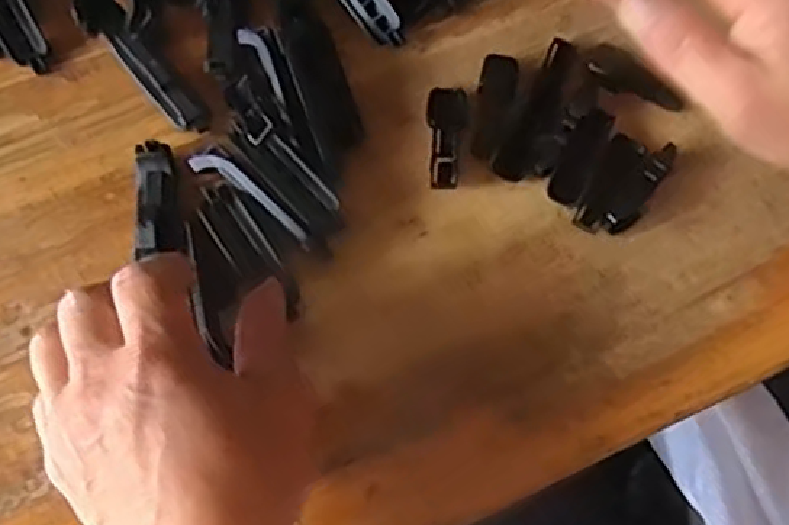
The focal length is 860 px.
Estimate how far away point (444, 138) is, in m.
0.41
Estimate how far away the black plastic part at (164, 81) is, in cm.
40.3
